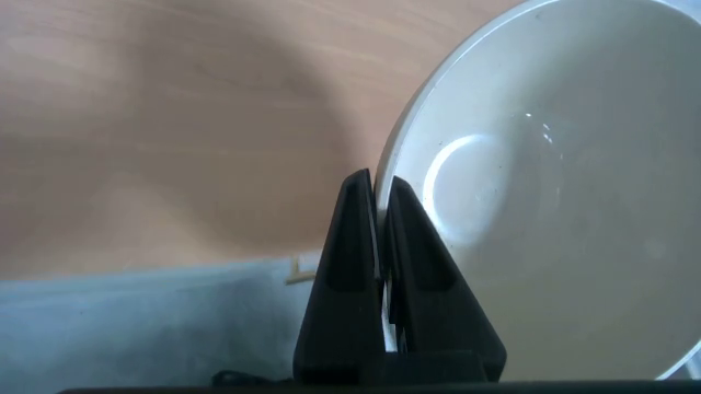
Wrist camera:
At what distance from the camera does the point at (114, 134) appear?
approximately 0.158 m

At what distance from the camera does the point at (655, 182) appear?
approximately 0.140 m

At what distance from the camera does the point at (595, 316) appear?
approximately 0.147 m

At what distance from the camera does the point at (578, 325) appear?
approximately 0.147 m

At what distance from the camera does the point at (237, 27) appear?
approximately 0.210 m

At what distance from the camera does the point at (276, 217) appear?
approximately 0.187 m

